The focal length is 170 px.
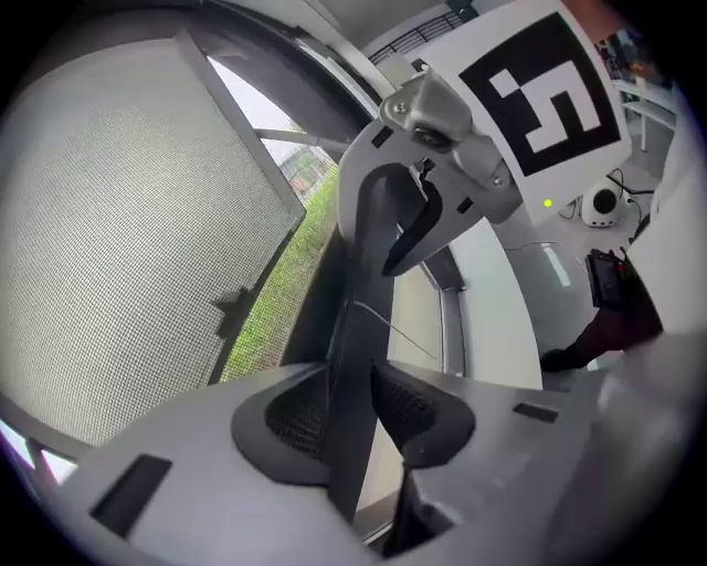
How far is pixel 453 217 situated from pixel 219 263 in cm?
41.9

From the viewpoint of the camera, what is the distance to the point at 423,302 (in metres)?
0.698

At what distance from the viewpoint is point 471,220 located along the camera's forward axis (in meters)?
0.097

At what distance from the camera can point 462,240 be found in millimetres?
902

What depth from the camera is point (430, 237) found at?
11.6cm

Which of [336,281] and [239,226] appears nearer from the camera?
[336,281]

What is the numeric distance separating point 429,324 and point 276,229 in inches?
27.21

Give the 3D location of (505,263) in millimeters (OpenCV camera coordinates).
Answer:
(765, -84, 654)

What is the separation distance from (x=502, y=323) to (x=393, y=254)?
746 mm

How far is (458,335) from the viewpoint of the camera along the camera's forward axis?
25.37 inches

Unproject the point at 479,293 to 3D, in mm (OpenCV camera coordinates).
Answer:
(613, 62, 680)

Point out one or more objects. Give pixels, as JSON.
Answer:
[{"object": "bar", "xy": [359, 322]}]

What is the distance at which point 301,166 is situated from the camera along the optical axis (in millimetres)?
440

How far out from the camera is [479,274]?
0.724 meters

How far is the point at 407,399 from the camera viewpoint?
6.4 centimetres

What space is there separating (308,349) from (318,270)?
0.057 meters

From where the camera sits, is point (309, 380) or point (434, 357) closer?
point (309, 380)

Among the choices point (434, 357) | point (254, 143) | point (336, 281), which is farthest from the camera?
point (434, 357)
